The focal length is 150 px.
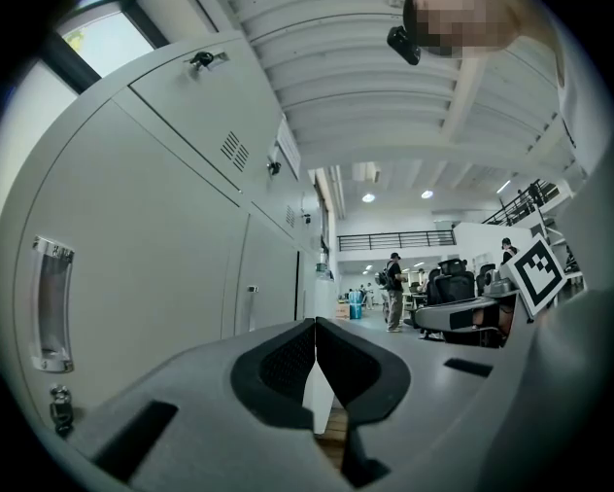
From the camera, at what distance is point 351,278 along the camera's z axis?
5369 millimetres

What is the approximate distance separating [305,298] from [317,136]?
1809mm

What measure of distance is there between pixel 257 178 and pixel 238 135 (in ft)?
0.346

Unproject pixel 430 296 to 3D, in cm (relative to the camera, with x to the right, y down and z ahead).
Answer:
(156.8, 63.7, 147.9)

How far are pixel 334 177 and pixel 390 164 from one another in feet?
6.019

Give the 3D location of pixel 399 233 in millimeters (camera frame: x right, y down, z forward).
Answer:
(3800, -502, 5426)

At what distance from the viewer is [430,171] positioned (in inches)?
144.37

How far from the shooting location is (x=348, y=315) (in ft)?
12.370

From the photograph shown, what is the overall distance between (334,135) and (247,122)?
1659 millimetres

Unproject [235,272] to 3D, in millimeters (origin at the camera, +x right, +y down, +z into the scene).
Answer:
(-129, 48, 249)

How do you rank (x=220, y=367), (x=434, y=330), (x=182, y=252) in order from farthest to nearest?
(x=182, y=252)
(x=434, y=330)
(x=220, y=367)

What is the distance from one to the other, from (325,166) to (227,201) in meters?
1.752

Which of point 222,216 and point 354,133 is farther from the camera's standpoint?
point 354,133

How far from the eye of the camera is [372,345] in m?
0.063

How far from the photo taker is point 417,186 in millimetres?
4417

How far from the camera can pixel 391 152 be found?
136.2cm

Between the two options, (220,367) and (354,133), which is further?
(354,133)

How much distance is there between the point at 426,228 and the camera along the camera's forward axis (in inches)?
202.90

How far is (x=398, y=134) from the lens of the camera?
125.0 centimetres

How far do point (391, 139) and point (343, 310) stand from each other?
3.888 meters

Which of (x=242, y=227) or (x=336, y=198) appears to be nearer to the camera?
(x=242, y=227)

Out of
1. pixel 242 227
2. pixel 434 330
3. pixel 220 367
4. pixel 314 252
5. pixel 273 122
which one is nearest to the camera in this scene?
pixel 220 367

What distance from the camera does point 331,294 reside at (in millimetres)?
929
